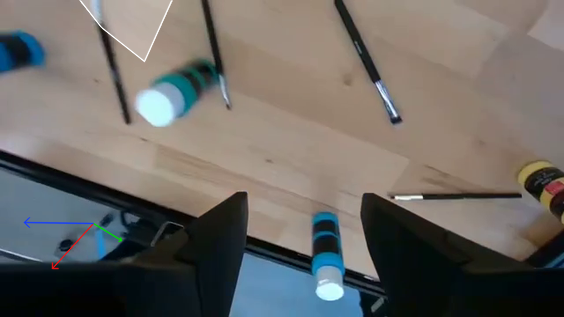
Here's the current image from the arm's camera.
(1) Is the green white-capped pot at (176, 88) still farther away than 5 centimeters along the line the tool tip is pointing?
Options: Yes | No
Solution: Yes
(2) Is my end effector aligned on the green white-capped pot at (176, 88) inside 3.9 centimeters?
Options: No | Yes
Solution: No
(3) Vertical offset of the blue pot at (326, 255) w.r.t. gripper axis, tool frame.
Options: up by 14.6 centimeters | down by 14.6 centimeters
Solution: down by 14.6 centimeters
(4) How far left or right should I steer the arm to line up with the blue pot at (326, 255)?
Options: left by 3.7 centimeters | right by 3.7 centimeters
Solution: right by 3.7 centimeters
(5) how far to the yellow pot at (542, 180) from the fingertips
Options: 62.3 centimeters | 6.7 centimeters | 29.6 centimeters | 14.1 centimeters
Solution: 29.6 centimeters
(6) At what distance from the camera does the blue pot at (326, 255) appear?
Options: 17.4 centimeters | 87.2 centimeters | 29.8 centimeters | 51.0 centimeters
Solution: 29.8 centimeters
